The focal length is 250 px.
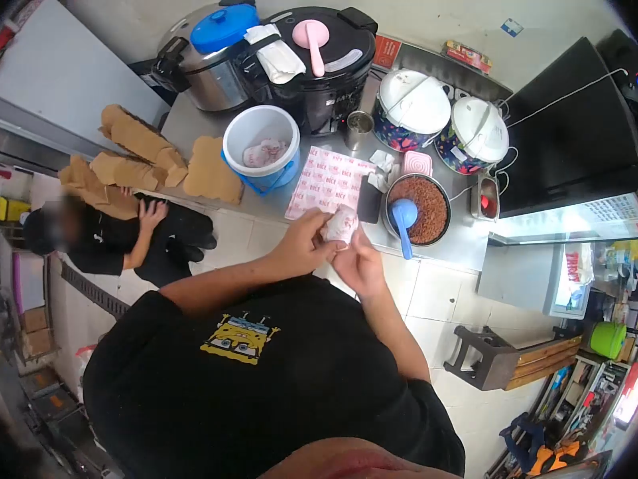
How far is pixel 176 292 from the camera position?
1.234 feet

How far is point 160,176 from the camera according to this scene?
80.4 cm

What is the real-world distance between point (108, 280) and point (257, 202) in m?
1.898

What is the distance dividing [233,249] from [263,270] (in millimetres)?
1319

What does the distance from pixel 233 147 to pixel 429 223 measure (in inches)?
25.88

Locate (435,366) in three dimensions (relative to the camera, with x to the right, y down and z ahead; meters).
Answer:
(0.930, 1.010, 1.599)

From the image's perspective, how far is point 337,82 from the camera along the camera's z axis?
0.598 m

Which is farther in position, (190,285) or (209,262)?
(209,262)

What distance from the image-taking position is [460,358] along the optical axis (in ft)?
4.562

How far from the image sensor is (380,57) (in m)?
0.784

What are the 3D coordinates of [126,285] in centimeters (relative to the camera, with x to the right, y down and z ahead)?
(-161.7, 40.0, 157.3)

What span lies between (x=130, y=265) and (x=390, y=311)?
43.36 inches

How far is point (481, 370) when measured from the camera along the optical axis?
1.145 meters

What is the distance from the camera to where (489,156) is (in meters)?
0.656

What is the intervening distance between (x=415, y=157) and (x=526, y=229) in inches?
39.16

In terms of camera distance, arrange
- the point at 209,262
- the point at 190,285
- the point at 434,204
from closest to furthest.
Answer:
the point at 190,285
the point at 434,204
the point at 209,262

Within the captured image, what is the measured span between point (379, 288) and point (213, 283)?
30.4 centimetres

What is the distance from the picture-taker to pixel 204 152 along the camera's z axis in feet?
2.755

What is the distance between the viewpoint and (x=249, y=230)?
162.6 centimetres

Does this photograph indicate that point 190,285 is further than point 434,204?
No

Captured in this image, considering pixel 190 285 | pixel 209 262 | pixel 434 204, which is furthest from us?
pixel 209 262

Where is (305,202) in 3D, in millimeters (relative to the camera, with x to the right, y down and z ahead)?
(-48, -130, 850)
